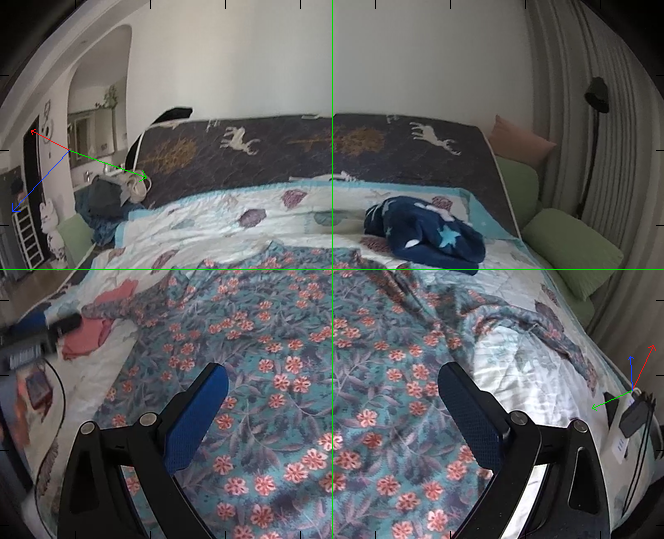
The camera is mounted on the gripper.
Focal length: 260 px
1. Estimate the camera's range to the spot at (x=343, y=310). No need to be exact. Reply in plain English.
Somewhere near 0.35m.
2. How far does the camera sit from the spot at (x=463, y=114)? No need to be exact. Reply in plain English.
It's roughly 1.04m from the lens.
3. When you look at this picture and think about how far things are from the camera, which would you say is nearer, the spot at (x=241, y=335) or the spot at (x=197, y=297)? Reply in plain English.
The spot at (x=241, y=335), I think.
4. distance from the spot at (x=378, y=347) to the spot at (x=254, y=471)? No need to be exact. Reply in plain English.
Close to 0.19m.
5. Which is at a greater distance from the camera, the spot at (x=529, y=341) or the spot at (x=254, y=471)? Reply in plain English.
It would be the spot at (x=529, y=341).
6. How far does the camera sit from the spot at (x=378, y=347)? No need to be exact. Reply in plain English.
0.29m from the camera.
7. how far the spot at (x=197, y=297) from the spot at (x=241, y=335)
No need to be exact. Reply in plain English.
I'd say 0.12m.
